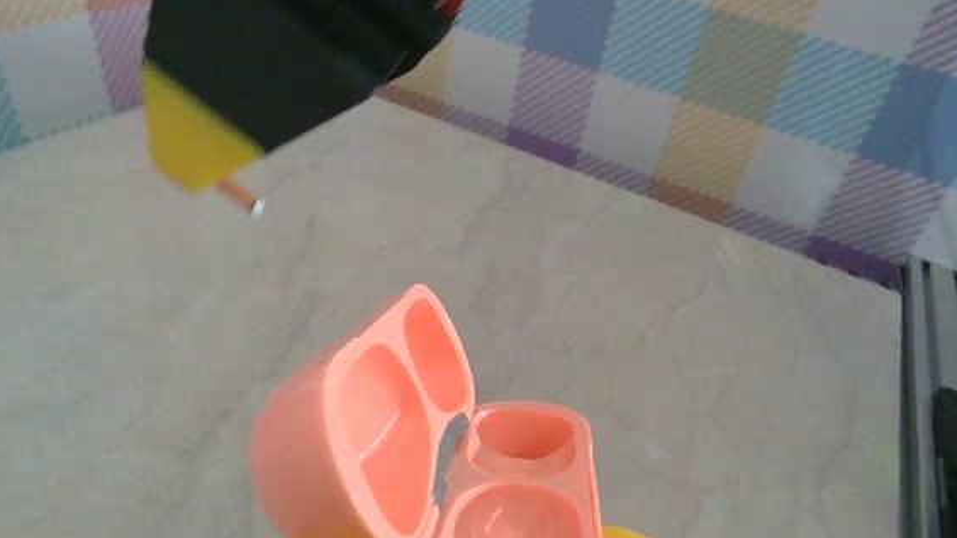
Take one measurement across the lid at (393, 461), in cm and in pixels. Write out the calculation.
Physical span: about 2.2 cm
Edges: (317, 360), (437, 520)
Span in pixels = sqrt((437 - 317)^2 + (520 - 360)^2) = 200 px
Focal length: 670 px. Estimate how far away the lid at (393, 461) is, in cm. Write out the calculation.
Distance from the camera = focal length * physical span / span in pixels = 670 * 2.2 / 200 = 7.4 cm
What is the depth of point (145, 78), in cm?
16.3
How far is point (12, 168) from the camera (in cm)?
52.3
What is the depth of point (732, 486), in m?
0.39
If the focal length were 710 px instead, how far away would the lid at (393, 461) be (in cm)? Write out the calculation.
Distance from the camera = focal length * physical span / span in pixels = 710 * 2.2 / 200 = 7.8 cm
